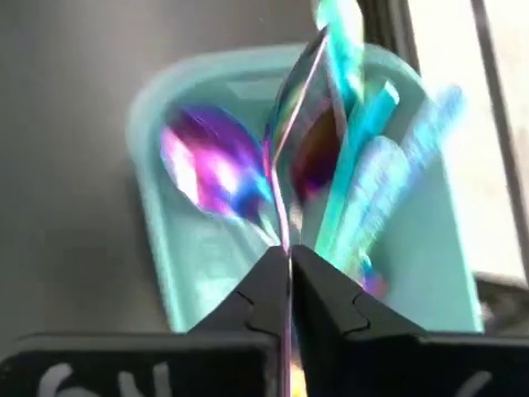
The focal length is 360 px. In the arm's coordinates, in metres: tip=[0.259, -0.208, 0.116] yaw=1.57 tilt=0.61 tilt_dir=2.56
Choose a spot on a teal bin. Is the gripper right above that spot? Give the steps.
Teal bin: pixel (207, 248)
Going straight down, the gripper lands at: (200, 256)
Gap right in the image ~ 0.004 m
Gap up in the image ~ 0.005 m
Image right, in the arm's axes = (cos(yaw), sin(yaw)) = (cos(1.57), sin(1.57)) = (0.001, 1.000)
Image up, in the arm's axes = (-sin(yaw), cos(yaw)) = (-1.000, 0.001)
Move = gap right * image right + gap up * image up = 0.004 * (0.001, 1.000) + 0.005 * (-1.000, 0.001) = (-0.005, 0.004) m
Goal = tip + move = (0.259, -0.208) + (-0.005, 0.004) = (0.254, -0.204) m
Length of the move = sqrt((-0.005)**2 + 0.004**2) = 0.006 m
Lined up (within 0.02 m)? 0.006 < 0.02, so yes
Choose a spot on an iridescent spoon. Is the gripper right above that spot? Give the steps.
Iridescent spoon: pixel (209, 149)
Going straight down, the gripper lands at: (200, 256)
Gap right in the image ~ -0.007 m (measured parallel to the ground, though from here the point appears right of the landing spot)
Gap up in the image ~ 0.053 m
Image right, in the arm's axes = (cos(yaw), sin(yaw)) = (cos(1.57), sin(1.57)) = (0.001, 1.000)
Image up, in the arm's axes = (-sin(yaw), cos(yaw)) = (-1.000, 0.001)
Move = gap right * image right + gap up * image up = -0.007 * (0.001, 1.000) + 0.053 * (-1.000, 0.001) = (-0.053, -0.007) m
Goal = tip + move = (0.259, -0.208) + (-0.053, -0.007) = (0.206, -0.215) m
Length of the move = sqrt((-0.053)**2 + (-0.007)**2) = 0.053 m
Lined up (within 0.02 m)? 0.053 >= 0.02, so no
